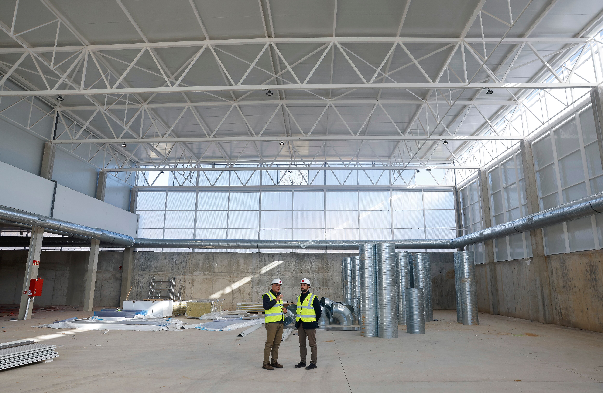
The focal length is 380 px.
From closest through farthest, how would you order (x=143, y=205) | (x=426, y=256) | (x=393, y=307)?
(x=393, y=307), (x=426, y=256), (x=143, y=205)

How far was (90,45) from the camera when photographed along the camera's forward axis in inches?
610

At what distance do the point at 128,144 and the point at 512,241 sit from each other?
26.1 meters

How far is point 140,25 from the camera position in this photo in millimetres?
14312

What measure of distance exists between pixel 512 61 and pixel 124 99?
18662mm

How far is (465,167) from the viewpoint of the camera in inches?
1003

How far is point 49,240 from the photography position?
1050 inches

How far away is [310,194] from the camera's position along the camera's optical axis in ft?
99.6

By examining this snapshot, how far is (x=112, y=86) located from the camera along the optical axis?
19109mm

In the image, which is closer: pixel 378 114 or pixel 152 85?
pixel 152 85

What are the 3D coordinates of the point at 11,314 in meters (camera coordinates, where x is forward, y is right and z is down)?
(20.62, -15.73, 6.42)

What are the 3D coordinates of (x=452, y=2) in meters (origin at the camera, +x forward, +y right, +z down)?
(13.22, 5.23, -6.73)

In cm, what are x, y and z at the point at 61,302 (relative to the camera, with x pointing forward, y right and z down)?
(2803, -1767, 783)

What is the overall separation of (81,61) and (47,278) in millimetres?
19013

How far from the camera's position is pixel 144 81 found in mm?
18484

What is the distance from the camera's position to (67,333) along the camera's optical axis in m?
14.1

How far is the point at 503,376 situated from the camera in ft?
27.0

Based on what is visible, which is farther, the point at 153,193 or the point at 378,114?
the point at 153,193

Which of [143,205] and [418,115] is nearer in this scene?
[418,115]

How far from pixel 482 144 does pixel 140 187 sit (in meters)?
26.1

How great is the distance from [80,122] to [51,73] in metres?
6.14

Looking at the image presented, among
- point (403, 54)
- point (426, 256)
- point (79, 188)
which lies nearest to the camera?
point (403, 54)

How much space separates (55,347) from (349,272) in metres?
15.0
